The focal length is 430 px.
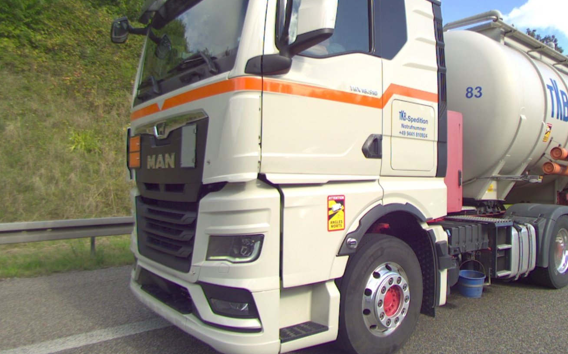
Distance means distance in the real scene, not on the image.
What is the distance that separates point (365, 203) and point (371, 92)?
838mm

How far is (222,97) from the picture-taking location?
121 inches

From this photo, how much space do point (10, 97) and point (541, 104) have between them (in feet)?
49.3

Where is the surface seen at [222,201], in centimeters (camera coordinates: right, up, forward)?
(-41, -16, 299)

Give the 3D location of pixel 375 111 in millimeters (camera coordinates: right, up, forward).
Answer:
(720, 492, 3339)

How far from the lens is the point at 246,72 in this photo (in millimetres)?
2872

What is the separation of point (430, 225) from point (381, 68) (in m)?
1.84

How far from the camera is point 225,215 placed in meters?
3.04

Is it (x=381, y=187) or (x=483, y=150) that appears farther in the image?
(x=483, y=150)

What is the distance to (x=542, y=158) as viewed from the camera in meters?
6.02

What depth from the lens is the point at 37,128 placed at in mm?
13559

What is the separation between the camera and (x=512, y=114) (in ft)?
16.8

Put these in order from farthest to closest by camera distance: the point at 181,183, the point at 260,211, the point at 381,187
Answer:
the point at 181,183
the point at 381,187
the point at 260,211

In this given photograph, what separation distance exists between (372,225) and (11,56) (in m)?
16.1

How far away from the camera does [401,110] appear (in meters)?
3.54

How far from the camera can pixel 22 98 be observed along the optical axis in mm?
14561

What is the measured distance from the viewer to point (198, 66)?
134 inches

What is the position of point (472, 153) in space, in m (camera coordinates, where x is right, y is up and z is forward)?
(2.44, 0.29, 5.40)

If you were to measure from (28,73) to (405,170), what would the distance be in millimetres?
16150

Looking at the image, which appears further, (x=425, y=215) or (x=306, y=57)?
(x=425, y=215)

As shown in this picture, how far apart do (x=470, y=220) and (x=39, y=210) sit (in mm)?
9699

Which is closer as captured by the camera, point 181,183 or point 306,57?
point 306,57

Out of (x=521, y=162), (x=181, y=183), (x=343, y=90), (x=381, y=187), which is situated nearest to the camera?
(x=343, y=90)
